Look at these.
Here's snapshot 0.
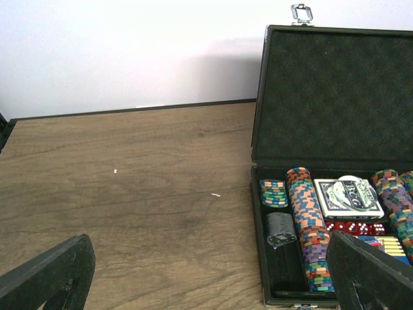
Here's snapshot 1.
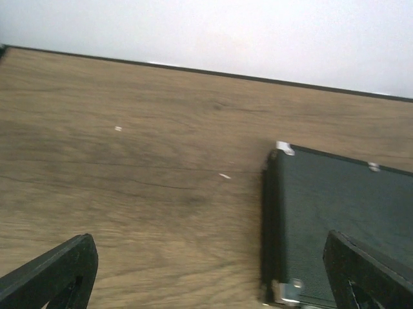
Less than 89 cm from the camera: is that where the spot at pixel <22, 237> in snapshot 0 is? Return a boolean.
true
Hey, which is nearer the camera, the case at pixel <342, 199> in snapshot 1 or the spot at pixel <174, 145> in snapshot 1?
the case at pixel <342, 199> in snapshot 1
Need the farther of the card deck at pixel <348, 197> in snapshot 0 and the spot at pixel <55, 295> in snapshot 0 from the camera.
the card deck at pixel <348, 197> in snapshot 0
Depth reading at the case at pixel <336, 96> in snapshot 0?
37.4 cm
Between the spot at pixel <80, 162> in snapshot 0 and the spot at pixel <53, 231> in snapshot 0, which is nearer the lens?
the spot at pixel <53, 231> in snapshot 0
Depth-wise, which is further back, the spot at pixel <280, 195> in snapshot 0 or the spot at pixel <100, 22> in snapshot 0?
the spot at pixel <100, 22> in snapshot 0
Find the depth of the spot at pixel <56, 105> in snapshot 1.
39.9 cm
